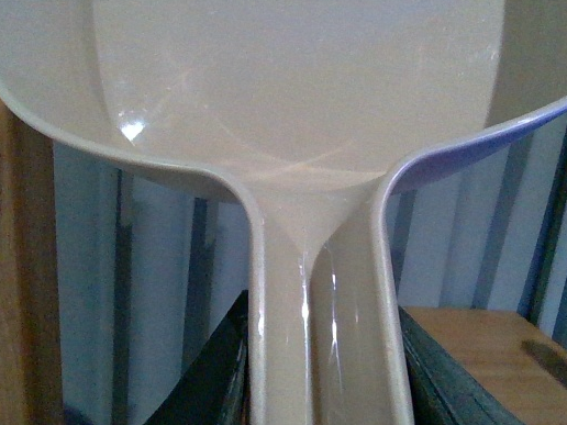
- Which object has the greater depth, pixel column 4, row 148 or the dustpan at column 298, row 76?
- pixel column 4, row 148
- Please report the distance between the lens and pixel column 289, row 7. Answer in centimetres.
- 19.2 centimetres
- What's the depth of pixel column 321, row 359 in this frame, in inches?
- 3.4 inches
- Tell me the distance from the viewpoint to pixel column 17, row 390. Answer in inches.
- 11.8 inches
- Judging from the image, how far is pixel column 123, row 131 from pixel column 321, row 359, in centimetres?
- 14.0 centimetres
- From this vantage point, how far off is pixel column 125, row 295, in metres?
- 0.753 metres
